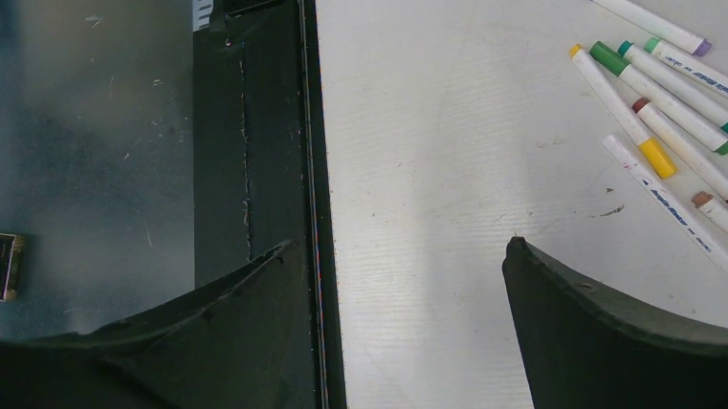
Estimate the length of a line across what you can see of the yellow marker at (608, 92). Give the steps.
Physical size ≈ 12.2 cm
Edges: (573, 46), (671, 175)
Size in pixels = √((671 − 573)² + (175 − 46)²) = 162 px
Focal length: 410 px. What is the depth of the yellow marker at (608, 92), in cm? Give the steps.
Distance = focal length × physical size ÷ size in pixels = 410 × 12.2 ÷ 162 = 30.9 cm
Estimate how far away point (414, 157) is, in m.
0.362
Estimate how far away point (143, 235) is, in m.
0.444
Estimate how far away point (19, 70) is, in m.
0.541
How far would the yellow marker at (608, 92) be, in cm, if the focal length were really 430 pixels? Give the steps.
Distance = focal length × physical size ÷ size in pixels = 430 × 12.2 ÷ 162 = 32.4 cm
